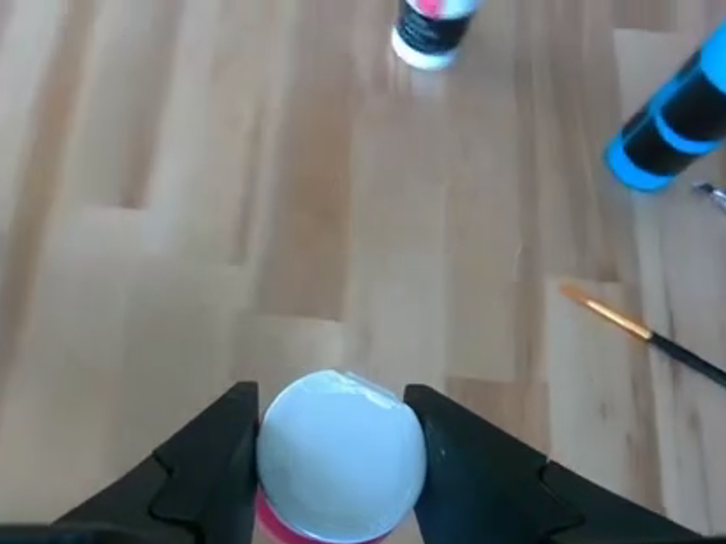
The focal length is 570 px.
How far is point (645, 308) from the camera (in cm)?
24.9
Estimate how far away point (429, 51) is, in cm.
27.4
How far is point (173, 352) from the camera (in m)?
0.237
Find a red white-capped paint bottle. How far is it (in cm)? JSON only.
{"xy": [425, 44], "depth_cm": 27.0}
